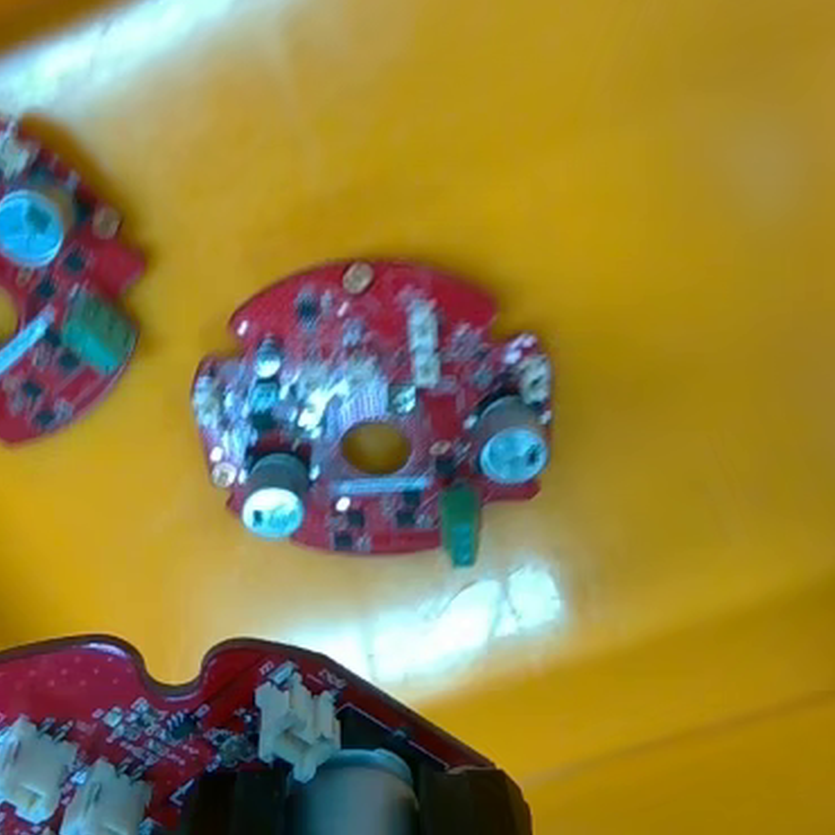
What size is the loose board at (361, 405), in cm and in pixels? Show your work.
Real size ~ 9.0 cm
Edges: (193, 383), (548, 430)
Apparent size = sqrt((548 - 193)**2 + (430 - 383)**2) = 358 px
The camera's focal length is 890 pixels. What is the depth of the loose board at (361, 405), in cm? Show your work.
Distance = focal length * real size / apparent size = 890 * 9.0 / 358 = 22.4 cm
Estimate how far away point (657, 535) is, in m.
0.252
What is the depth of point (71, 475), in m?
0.251
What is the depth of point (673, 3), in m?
0.199
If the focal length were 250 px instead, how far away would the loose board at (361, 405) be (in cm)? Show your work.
Distance = focal length * real size / apparent size = 250 * 9.0 / 358 = 6.3 cm
